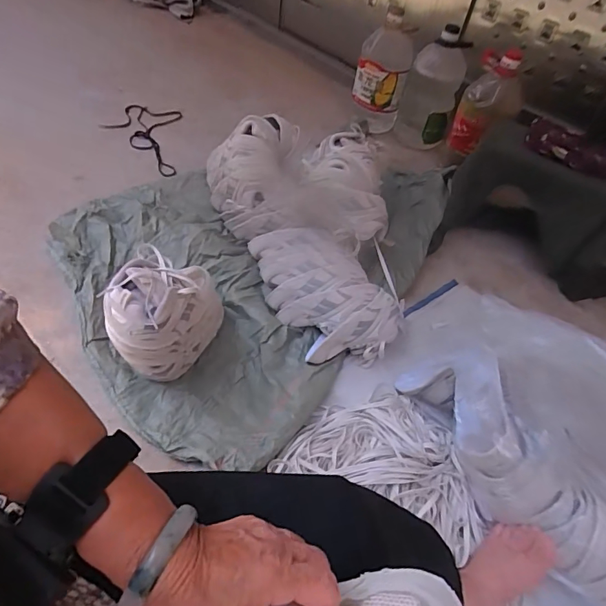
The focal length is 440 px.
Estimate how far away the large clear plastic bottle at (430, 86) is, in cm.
136.0
